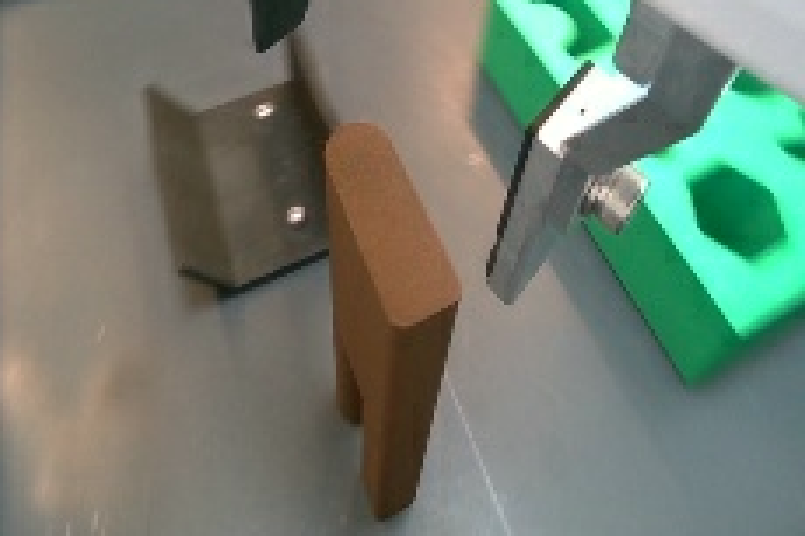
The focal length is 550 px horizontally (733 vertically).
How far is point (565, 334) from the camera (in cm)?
32.2
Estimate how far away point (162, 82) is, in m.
0.42
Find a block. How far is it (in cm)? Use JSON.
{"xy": [397, 289], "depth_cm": 16.1}
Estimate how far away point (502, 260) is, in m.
0.13
